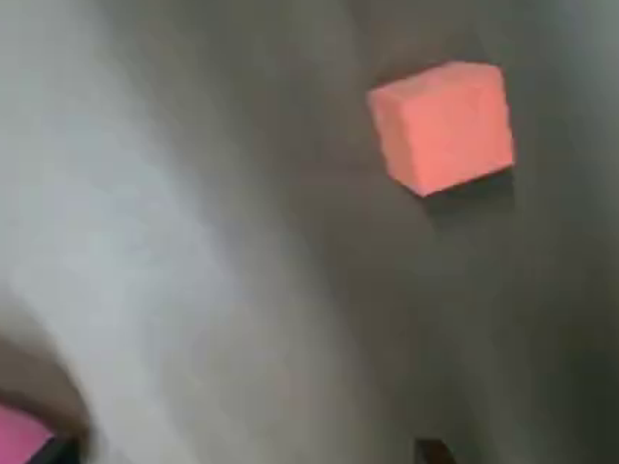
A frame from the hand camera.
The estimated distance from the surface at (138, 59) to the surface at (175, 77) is 24mm.
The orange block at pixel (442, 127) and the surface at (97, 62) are 210mm apart.
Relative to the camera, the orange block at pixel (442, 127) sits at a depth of 342mm.
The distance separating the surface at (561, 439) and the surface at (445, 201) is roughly 275mm.
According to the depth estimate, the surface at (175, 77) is 356mm from the camera.
